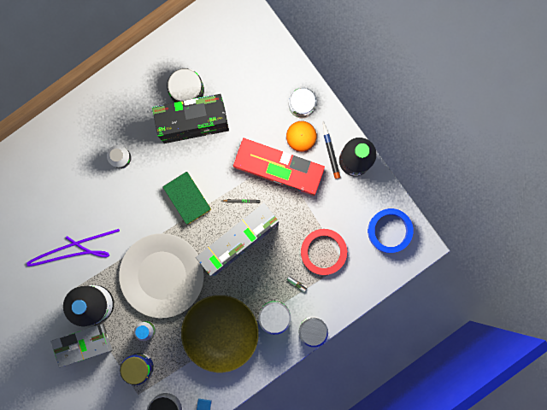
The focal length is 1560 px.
Please report the distance between the lens and the point at (476, 331).
[a] 4.14 m
[b] 1.94 m
-> a
How far does the camera sit from the bottle at pixel (144, 330)?
[a] 3.51 m
[b] 2.09 m
[c] 5.88 m
-> a
How far is the box at pixel (81, 345) from the bottle at pixel (144, 330)?
[a] 0.16 m
[b] 0.08 m
[c] 0.04 m
[d] 0.02 m
-> a
Report the depth value at the box at pixel (81, 345).
[a] 1.89 m
[b] 6.70 m
[c] 3.56 m
-> c
How far away does the jar at pixel (302, 102) sit from the point where this was shot?
[a] 1.87 m
[b] 3.56 m
-> b
Guess how far the can at pixel (313, 331) is from the lens.
[a] 6.40 m
[b] 3.51 m
[c] 11.65 m
-> b
